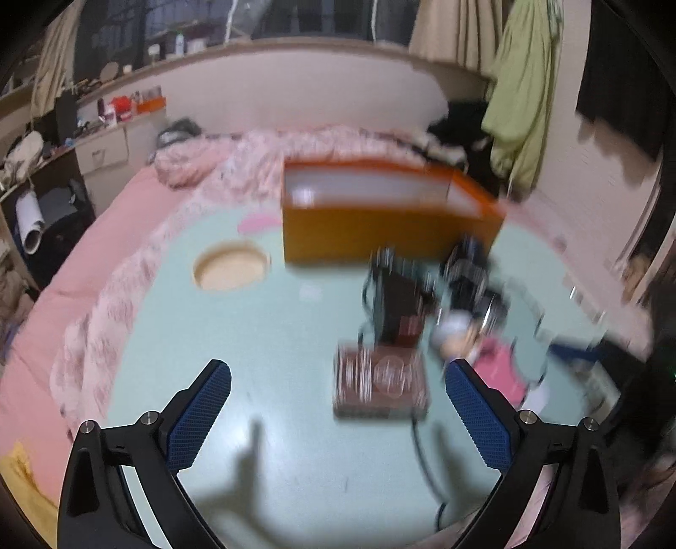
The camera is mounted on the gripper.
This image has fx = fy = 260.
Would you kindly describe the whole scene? A pale blue-green surface sits in front of pink bedding in a cluttered room, with an open orange-sided box, a small brown patterned box and several dark and pink items on it. Cloths hang at the upper right, and crowded shelves stand at the left below a window. Two dark gripper jaws with blue pads reach in from the bottom.
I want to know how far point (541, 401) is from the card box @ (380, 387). ~15.2 centimeters
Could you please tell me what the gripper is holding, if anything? Nothing; its jaws are open
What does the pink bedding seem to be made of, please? It seems to be made of soft fabric.
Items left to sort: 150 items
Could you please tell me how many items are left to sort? 150 items
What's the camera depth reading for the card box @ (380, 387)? ~15.3 centimeters
